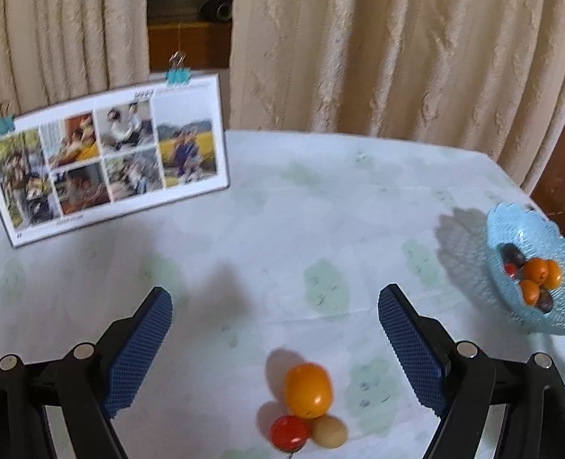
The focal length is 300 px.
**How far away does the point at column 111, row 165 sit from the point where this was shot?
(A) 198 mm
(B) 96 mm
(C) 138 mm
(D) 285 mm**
D

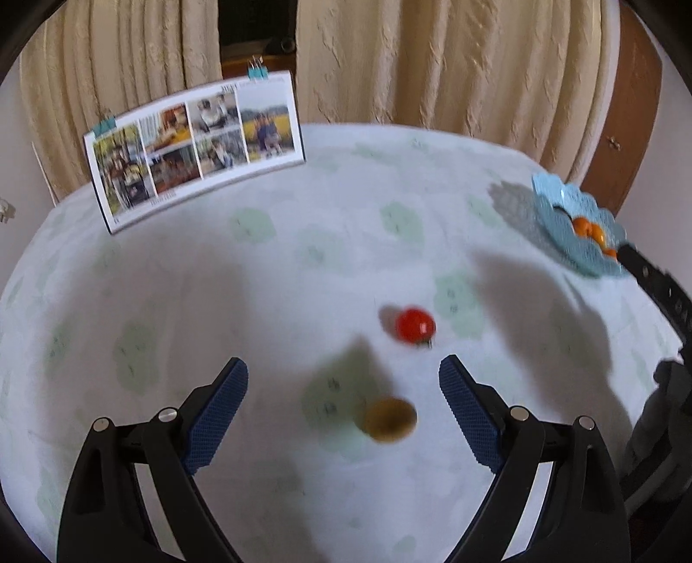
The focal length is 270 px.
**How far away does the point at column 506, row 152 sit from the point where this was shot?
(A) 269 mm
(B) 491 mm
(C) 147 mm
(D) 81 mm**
B

